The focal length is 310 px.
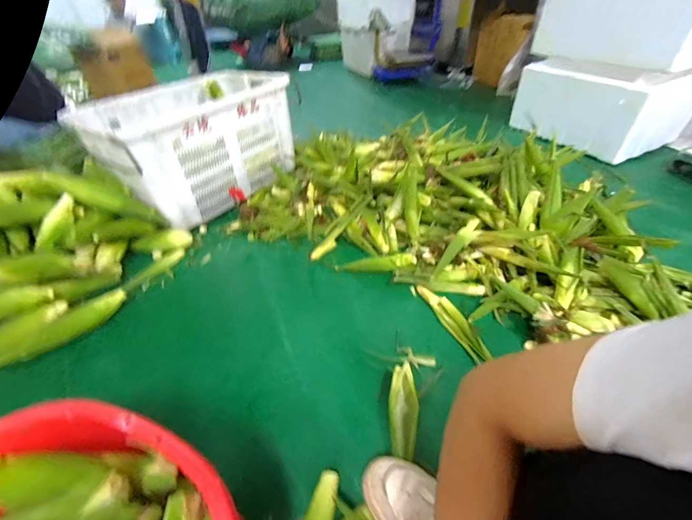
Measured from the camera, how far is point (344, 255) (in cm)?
94.2

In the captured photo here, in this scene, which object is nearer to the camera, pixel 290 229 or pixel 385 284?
pixel 385 284

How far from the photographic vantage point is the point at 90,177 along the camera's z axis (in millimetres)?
897

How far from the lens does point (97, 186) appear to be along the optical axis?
0.874 metres

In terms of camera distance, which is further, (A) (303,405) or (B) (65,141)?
(B) (65,141)

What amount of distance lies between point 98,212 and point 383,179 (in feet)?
2.666

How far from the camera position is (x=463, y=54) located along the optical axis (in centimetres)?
233.6

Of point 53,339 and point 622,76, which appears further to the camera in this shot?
point 622,76

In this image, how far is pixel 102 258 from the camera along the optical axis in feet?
2.877

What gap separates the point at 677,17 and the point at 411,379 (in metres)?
1.624

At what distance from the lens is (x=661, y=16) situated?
44.65 inches

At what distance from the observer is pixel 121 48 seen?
1697mm

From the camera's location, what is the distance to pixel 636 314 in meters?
0.681

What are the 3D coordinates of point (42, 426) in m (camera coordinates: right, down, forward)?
(-0.396, 0.218, 0.405)

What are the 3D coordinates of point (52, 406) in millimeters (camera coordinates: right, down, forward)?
(-392, 196, 414)

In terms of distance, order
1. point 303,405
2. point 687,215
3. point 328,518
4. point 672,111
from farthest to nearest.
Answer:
point 672,111
point 687,215
point 303,405
point 328,518

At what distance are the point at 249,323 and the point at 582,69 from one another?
1.546 m

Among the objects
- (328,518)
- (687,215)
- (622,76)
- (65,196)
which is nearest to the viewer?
(328,518)

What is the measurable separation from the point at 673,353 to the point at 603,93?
186.6cm

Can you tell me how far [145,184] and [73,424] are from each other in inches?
26.67

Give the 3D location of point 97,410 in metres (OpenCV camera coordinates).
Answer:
(-0.327, 0.198, 0.409)

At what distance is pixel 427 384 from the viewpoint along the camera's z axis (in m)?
0.656

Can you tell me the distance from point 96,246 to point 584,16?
74.94 inches
